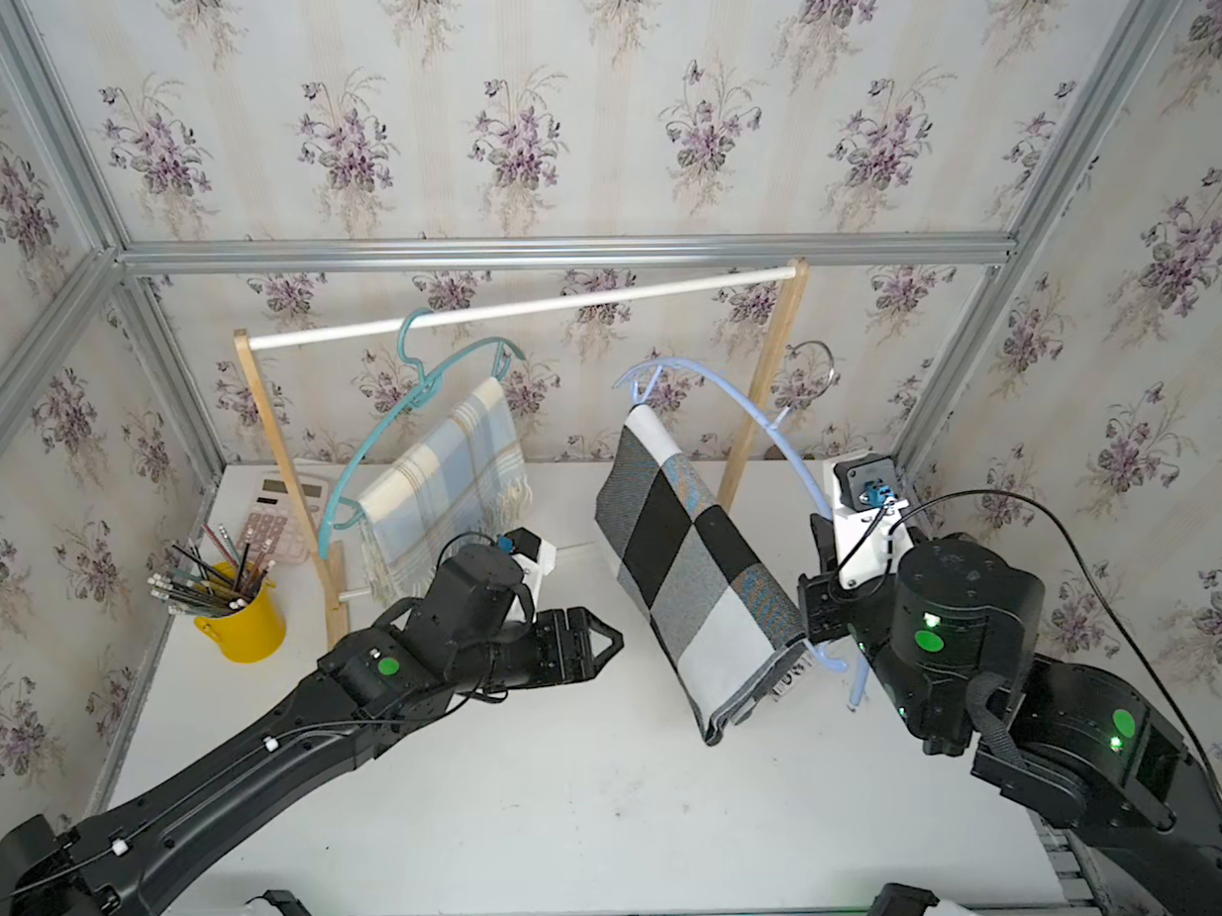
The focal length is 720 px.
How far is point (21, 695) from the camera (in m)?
0.813
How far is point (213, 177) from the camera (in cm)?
91.3
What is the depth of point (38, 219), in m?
0.838
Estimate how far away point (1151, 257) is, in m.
0.796
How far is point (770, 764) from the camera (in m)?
0.904
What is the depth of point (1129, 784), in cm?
37.7
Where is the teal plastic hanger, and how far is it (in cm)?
(351, 518), 80.4 cm
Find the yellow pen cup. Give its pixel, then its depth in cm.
(254, 633), 92.3 cm
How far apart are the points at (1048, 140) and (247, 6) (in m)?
0.945
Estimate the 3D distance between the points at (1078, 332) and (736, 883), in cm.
79.1
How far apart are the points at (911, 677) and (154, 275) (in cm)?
103.6
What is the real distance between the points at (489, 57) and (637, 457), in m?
0.489
